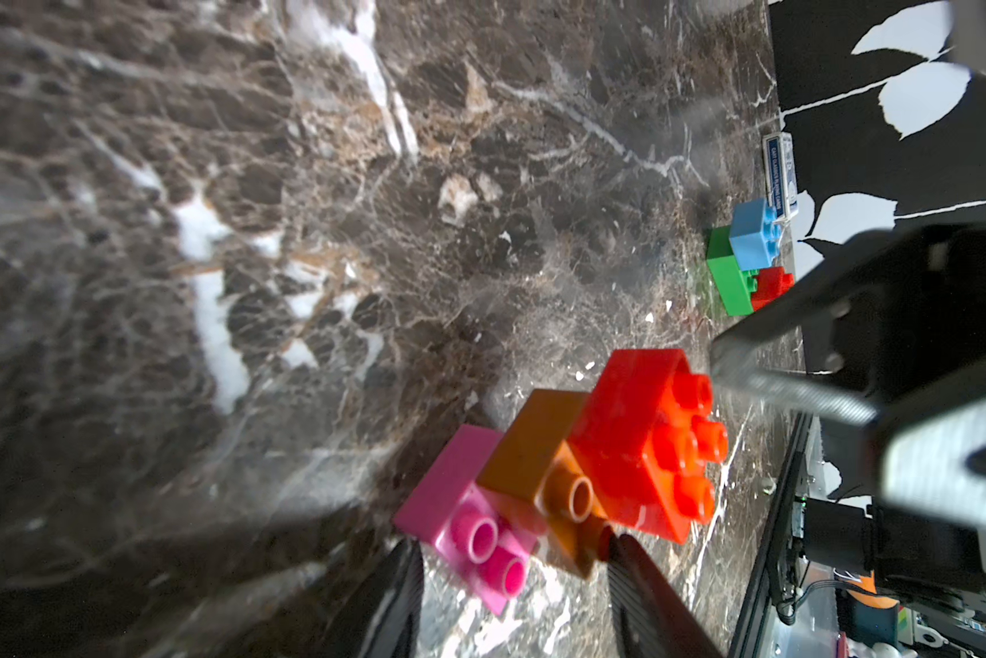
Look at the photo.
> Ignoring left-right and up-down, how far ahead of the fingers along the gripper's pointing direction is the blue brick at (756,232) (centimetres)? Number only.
19.5
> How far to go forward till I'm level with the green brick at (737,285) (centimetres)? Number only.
21.7
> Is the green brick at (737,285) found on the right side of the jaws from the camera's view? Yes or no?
Yes.
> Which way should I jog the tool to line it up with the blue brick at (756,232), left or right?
right
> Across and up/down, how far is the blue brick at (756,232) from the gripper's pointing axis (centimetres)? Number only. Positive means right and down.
16.5, -2.8
